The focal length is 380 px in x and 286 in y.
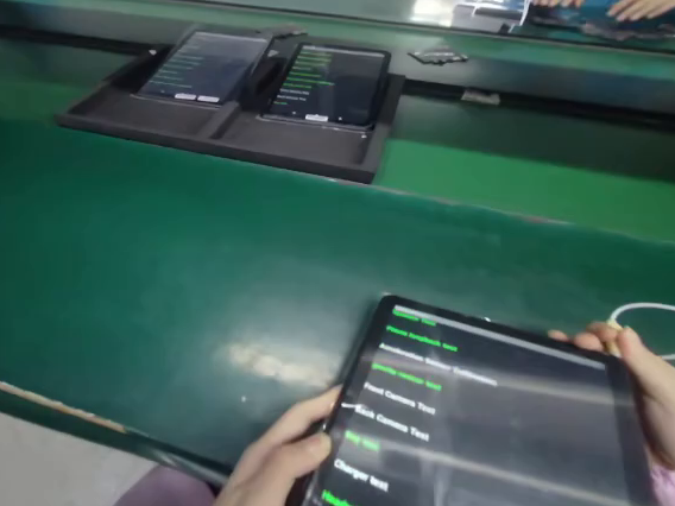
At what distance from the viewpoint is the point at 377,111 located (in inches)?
19.28

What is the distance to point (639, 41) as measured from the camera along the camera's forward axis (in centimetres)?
77.0

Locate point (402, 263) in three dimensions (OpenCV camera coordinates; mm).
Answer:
(60, 10, 392)

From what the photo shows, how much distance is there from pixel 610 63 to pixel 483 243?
0.628 metres

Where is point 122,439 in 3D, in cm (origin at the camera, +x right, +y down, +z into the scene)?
(-15.5, 17.4, 28.7)

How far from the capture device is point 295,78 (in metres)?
0.511

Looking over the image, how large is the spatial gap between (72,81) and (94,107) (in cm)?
12.4

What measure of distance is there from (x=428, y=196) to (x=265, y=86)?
1.062ft

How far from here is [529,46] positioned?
2.366 ft

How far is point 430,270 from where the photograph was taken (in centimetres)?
39.3

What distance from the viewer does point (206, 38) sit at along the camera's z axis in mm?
543

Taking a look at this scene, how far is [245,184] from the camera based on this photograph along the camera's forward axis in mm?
408

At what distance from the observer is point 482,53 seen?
69.0 centimetres

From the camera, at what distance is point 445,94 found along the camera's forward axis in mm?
582

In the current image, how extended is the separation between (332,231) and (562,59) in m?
0.666

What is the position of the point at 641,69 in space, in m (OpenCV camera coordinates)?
(0.530, -0.429, 0.674)
